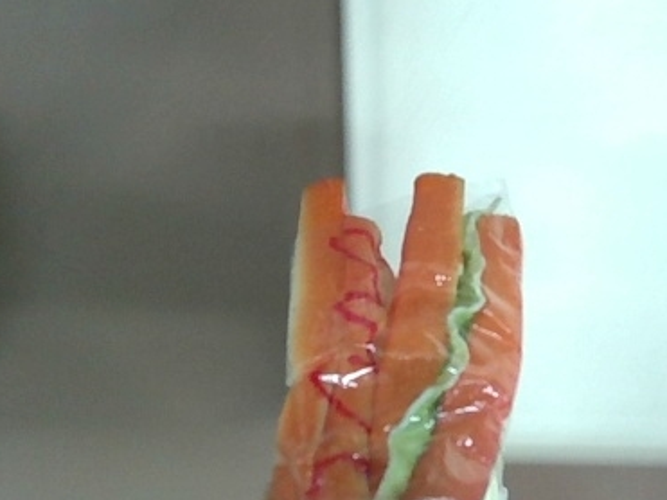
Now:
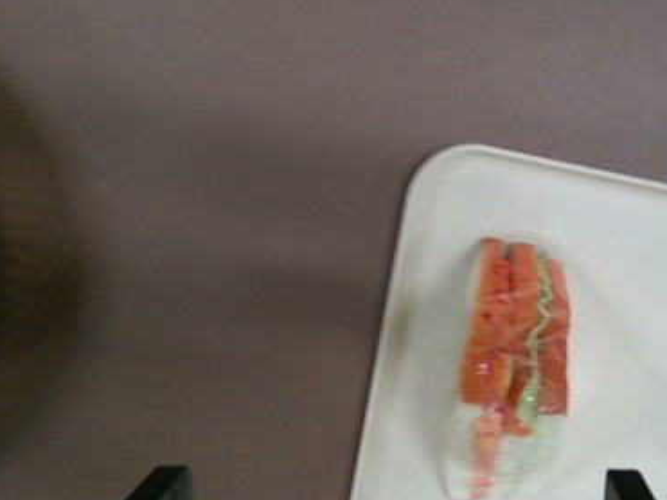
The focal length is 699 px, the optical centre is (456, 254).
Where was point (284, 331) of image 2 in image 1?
[230, 187]
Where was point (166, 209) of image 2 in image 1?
[39, 57]
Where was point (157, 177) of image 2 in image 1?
[13, 14]
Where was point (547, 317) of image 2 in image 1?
moved
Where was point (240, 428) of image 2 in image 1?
[208, 309]
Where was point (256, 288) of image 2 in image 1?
[181, 139]
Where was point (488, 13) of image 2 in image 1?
out of view
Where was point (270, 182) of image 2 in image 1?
out of view
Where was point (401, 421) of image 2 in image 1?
hidden
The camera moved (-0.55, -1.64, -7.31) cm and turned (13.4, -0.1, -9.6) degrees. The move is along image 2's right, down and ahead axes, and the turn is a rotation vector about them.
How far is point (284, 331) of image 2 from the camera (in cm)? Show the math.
Match in image 1: (230, 187)
Lens distortion: small
Corrected for the turn = (230, 187) rotated by (-13.4, 0.1, 9.6) degrees = (232, 314)
Shift in x = 232 − 284 = -52 px
Pixels from centre = 232 − 456 = -224 px
Depth = (focal length × move right − pixels from centre × move ahead) / shift = (699 × (-0.55) − (-224) × (-7.31)) / (-52) = (-384.45 − 1637.44) / (-52) = -2021.89 / (-52) = 38.9 cm
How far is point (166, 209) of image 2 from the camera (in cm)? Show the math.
Match in image 1: (39, 57)
Lens distortion: small
Corrected for the turn = (39, 57) rotated by (-13.4, 0.1, 9.6) degrees = (84, 162)
Shift in x = 84 − 166 = -82 px
Pixels from centre = 84 − 456 = -372 px
Depth = (focal length × move right − pixels from centre × move ahead) / shift = (699 × (-0.55) − (-372) × (-7.31)) / (-82) = (-384.45 − 2719.32) / (-82) = -3103.77 / (-82) = 37.9 cm
